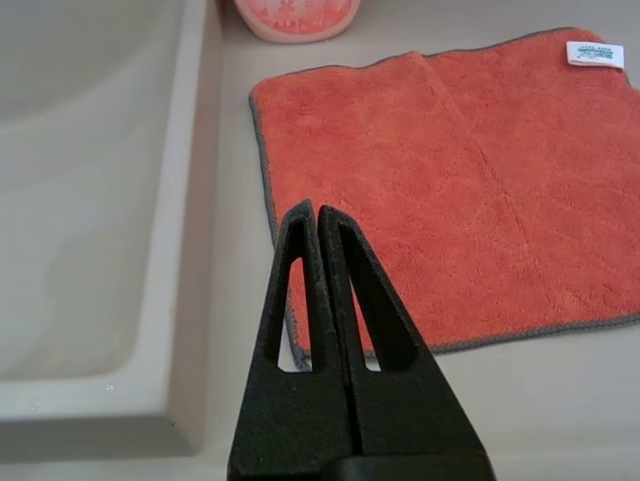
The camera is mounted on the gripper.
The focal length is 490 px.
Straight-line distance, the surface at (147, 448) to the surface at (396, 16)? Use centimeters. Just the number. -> 35.3
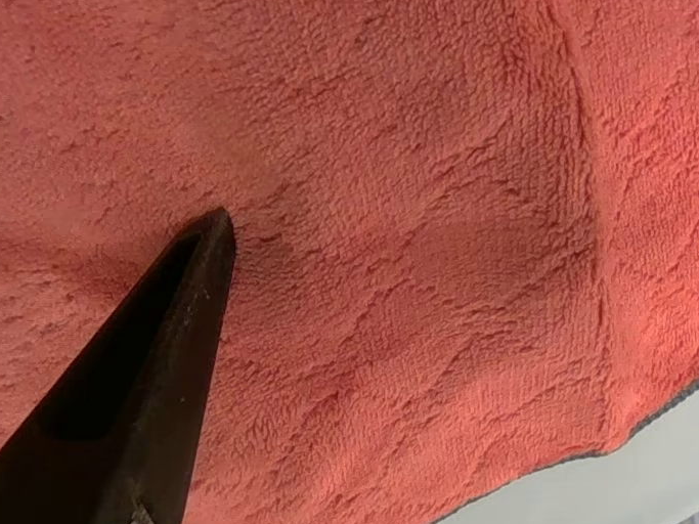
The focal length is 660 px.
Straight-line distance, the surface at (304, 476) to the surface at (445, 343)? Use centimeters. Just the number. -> 4.2
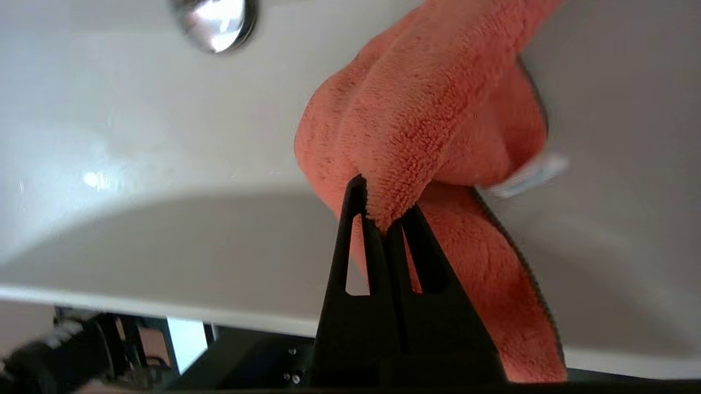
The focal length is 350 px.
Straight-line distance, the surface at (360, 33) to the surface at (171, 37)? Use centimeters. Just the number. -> 15.4
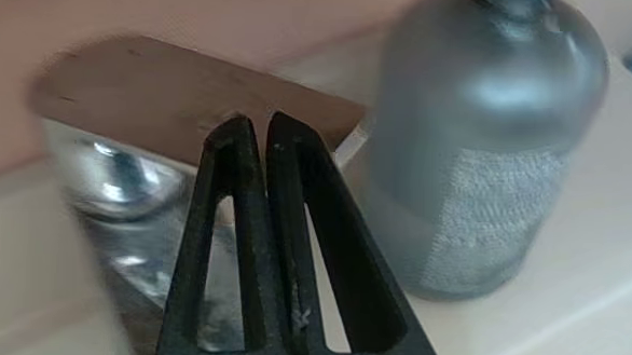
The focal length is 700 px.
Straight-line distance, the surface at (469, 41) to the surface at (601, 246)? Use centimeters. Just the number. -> 16.5
